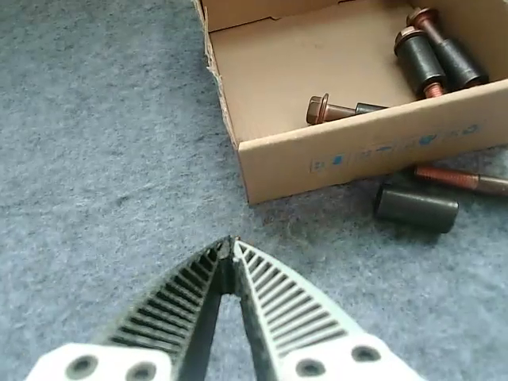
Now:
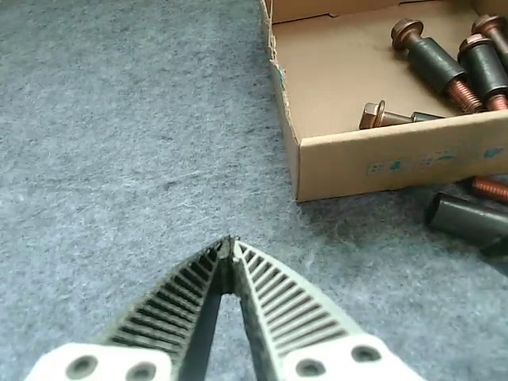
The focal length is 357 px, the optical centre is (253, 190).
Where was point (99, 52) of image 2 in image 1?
[44, 72]
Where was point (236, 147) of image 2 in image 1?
[187, 156]
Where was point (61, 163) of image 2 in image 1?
[9, 189]
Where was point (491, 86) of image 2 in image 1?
[427, 76]
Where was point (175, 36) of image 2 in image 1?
[120, 50]
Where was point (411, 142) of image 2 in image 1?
[346, 137]
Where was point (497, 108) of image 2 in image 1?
[433, 95]
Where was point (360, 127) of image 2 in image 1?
[307, 123]
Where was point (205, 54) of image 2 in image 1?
[152, 66]
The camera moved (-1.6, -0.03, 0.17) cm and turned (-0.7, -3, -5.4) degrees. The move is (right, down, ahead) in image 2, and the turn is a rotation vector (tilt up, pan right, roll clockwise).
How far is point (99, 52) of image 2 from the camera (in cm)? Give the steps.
Match in image 1: (44, 72)
Lens distortion: small
Without the rotation = (44, 72) rotated by (0.7, 3, 5.4) degrees = (79, 53)
Shift in x = 79 - 99 = -20 px
Pixels from centre = 79 - 253 = -174 px
Depth = (focal length · move right - pixels from centre · move ahead) / shift = (357 · (-1.6) - (-174) · 0.17) / (-20) = (-571.2 - (-29.58)) / (-20) = -541.62 / (-20) = 27.1 cm
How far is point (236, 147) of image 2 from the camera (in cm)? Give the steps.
Match in image 1: (187, 156)
Lens distortion: small
Without the rotation = (187, 156) rotated by (0.7, 3, 5.4) degrees = (210, 147)
Shift in x = 210 - 236 = -26 px
Pixels from centre = 210 - 253 = -43 px
Depth = (focal length · move right - pixels from centre · move ahead) / shift = (357 · (-1.6) - (-43) · 0.17) / (-26) = (-571.2 - (-7.31)) / (-26) = -563.89 / (-26) = 21.7 cm
